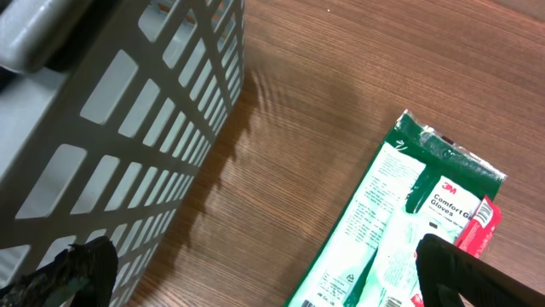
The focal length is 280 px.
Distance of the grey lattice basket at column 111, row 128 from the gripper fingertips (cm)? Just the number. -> 8.5
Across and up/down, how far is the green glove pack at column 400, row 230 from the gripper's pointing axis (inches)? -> right by 5.1 / down by 4.7
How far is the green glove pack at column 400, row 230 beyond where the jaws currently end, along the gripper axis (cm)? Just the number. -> 14.5
